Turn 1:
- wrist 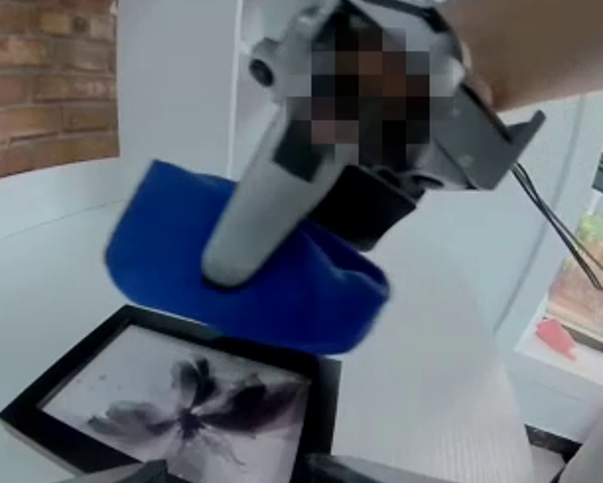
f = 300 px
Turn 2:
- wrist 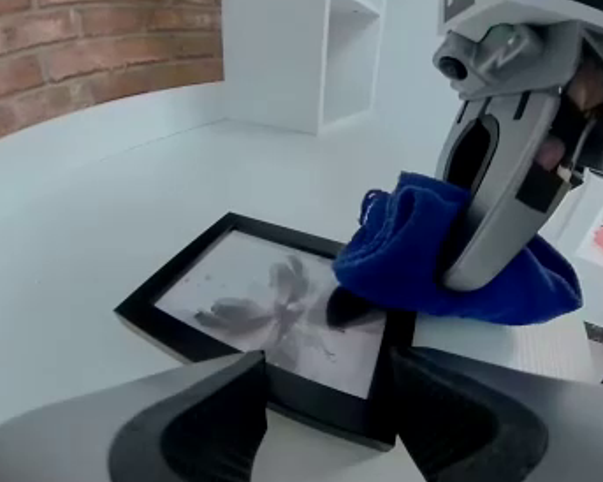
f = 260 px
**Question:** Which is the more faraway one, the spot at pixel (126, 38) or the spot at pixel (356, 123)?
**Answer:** spot at pixel (356, 123)

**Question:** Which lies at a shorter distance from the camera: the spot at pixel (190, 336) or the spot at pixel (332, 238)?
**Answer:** spot at pixel (190, 336)

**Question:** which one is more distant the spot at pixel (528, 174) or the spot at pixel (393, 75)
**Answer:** spot at pixel (393, 75)

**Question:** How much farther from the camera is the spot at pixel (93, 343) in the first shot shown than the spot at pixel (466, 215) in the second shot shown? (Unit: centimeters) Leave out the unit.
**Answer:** 3.3

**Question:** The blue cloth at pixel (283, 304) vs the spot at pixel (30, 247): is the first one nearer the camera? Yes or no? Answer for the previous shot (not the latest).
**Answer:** yes

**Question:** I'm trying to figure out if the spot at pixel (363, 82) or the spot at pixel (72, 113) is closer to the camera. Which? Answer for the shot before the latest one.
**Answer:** spot at pixel (363, 82)

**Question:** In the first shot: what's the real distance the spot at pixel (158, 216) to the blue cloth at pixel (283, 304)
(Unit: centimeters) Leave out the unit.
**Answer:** 6.9

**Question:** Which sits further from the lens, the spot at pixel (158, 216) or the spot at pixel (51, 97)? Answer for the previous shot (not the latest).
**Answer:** spot at pixel (51, 97)

